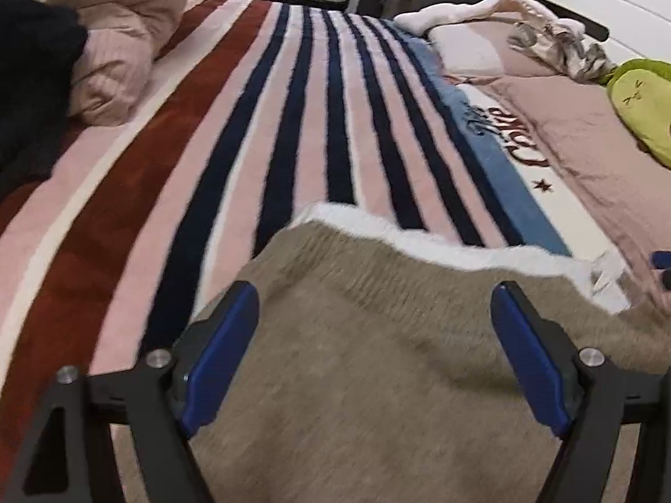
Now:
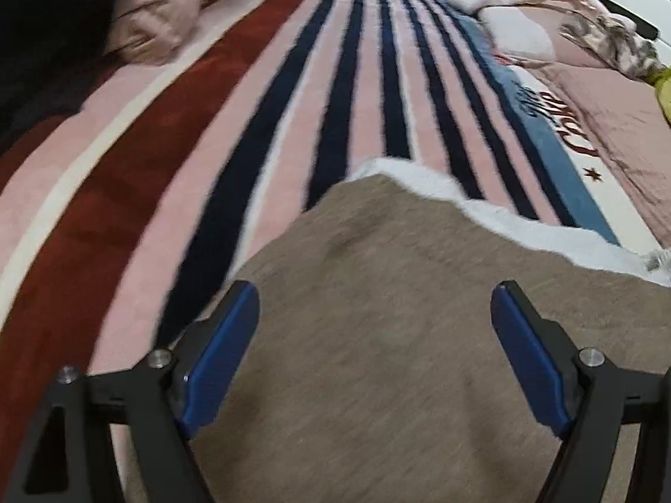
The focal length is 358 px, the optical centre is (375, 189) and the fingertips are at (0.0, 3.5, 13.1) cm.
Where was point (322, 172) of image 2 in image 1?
[267, 219]
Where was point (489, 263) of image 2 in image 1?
[413, 297]
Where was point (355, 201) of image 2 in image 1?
[292, 247]
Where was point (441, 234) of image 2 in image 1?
[366, 274]
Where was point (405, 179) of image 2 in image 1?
[337, 222]
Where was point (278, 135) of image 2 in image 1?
[228, 185]
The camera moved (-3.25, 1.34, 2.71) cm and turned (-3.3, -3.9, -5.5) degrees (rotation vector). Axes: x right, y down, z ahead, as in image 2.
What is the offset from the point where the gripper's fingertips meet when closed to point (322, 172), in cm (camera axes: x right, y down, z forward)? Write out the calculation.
In image 1: (267, 219)
Lens distortion: too large to triangulate
Depth ≈ 30.2 cm
Right of the camera = (x - centre x) · depth / focal length = (322 - 375) · 30.2 / 358 = -4.5 cm
Down from the camera = (y - centre y) · depth / focal length = (172 - 189) · 30.2 / 358 = -1.4 cm
From the fingertips = (right, down, depth) - fingertips = (-4.5, -1.4, 30.2) - (0.0, 3.5, 13.1) = (-4.5, -4.9, 17.1) cm
Between the fingers? no
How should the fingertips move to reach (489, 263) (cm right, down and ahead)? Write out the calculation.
In image 1: (413, 297)
Lens distortion: small
With the camera's turn undone = (413, 297) rotated by (3.3, 3.9, 5.5) degrees = (428, 280)
Parallax in x = 428 - 489 = -61 px
Pixels from centre = 428 - 375 = 53 px
Depth = (focal length · move right - pixels from centre · move ahead) / parallax = (358 · (-3.25) - 53 · 2.71) / (-61) = (-1163.5 - 143.63) / (-61) = -1307.13 / (-61) = 21.4 cm
Right of the camera ≈ 7.1 cm
Down from the camera ≈ 4.6 cm
From the fingertips = (right, down, depth) - fingertips = (7.1, 4.6, 21.4) - (0.0, 3.5, 13.1) = (7.1, 1.1, 8.3) cm
Between the fingers? no
